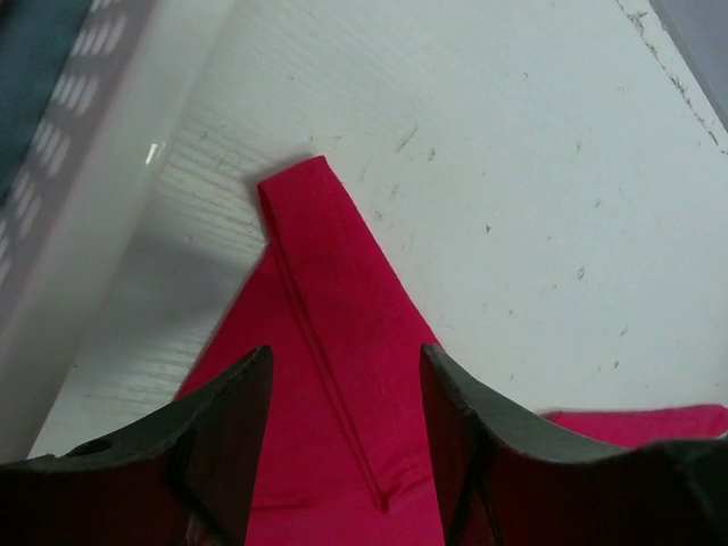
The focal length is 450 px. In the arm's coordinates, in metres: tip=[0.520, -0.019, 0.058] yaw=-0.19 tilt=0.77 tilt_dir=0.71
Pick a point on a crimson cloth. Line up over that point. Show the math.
Crimson cloth: pixel (345, 472)
Where the gripper would land: (298, 314)
Offset right in the picture ≈ 0.022 m
Offset up in the picture ≈ -0.086 m
Picture right, in the arm's axes = (cos(yaw), sin(yaw)) = (cos(-0.19), sin(-0.19)) = (0.982, -0.189)
Picture up, in the arm's axes = (-sin(yaw), cos(yaw)) = (0.189, 0.982)
Move = offset right × picture right + offset up × picture up = 0.022 × (0.982, -0.189) + (-0.086) × (0.189, 0.982) = (0.005, -0.089) m
Goal = tip + move = (0.520, -0.019) + (0.005, -0.089) = (0.525, -0.108) m
Length of the move = √(0.005² + (-0.089)²) = 0.089 m
Lined up already (within 0.02 m)? 0.089 ≥ 0.02, so no
